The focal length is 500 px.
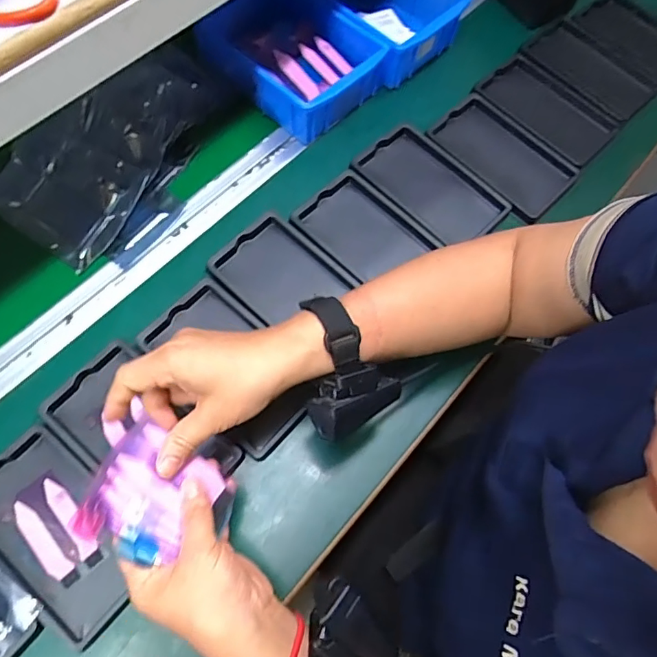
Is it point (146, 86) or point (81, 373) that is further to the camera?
point (146, 86)

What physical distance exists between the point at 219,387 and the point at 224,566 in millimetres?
114

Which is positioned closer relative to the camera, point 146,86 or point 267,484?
point 267,484

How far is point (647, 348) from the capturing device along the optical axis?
25.6 cm

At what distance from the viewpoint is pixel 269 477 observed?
43.2 cm

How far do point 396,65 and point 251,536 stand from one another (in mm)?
521

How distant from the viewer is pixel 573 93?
2.007 ft

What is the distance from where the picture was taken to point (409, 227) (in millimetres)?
526

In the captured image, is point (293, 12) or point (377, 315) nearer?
point (377, 315)

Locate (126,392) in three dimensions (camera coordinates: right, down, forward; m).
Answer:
(-0.141, 0.045, 0.349)

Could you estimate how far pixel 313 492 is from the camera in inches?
17.06

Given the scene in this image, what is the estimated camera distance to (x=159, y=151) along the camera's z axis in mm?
544

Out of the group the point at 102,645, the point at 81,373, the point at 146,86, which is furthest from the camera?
the point at 146,86

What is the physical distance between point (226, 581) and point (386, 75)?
0.544m

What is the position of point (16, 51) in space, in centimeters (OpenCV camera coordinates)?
(-19.1, -17.0, 30.8)

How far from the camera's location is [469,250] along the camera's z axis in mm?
406

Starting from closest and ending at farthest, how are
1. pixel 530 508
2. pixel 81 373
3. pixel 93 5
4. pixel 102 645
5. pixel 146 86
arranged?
1. pixel 530 508
2. pixel 93 5
3. pixel 102 645
4. pixel 81 373
5. pixel 146 86

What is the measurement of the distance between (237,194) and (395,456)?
1.072ft

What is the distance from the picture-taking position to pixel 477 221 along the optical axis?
53.5 cm

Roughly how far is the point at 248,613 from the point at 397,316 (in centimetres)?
22.1

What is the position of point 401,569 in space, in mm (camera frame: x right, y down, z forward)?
(69, 230, 480)

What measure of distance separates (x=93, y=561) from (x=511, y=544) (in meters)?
0.320

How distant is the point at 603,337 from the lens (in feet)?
0.959
